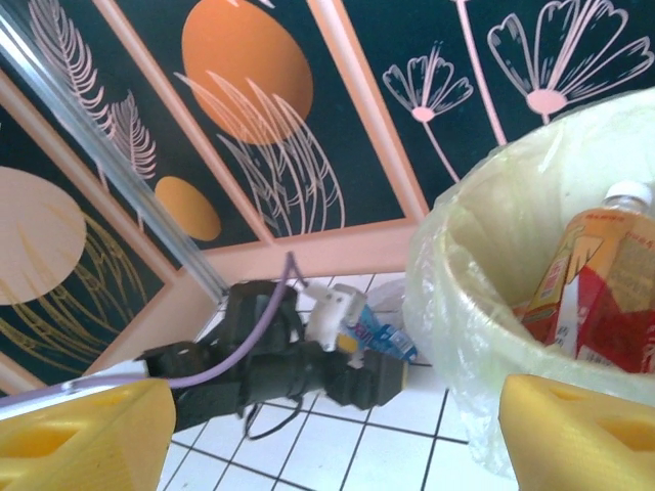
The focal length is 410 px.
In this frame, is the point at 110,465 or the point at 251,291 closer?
the point at 110,465

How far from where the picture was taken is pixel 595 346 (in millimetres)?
241

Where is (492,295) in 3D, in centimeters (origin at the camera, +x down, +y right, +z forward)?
(2.6, 9.5, 23.1)

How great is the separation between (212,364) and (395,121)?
1.332ft

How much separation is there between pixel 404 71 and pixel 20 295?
76.7cm

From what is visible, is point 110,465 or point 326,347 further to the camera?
point 326,347

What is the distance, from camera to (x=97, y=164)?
866 mm

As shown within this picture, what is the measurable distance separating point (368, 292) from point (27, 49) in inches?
31.15

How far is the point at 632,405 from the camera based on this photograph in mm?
73

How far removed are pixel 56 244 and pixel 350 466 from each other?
0.692 m

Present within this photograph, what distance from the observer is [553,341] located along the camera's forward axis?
251 millimetres

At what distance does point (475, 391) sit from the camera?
221mm

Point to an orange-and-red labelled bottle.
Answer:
[599, 297]

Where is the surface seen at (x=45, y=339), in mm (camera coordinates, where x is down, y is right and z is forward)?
(170, -536, 761)

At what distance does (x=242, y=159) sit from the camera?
746 mm

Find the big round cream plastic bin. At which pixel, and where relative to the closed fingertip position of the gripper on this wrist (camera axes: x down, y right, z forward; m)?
(450, 276), offset (-0.018, 0.074, 0.154)

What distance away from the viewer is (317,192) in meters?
0.726

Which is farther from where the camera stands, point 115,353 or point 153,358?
point 115,353

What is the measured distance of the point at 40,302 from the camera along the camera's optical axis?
0.760 metres
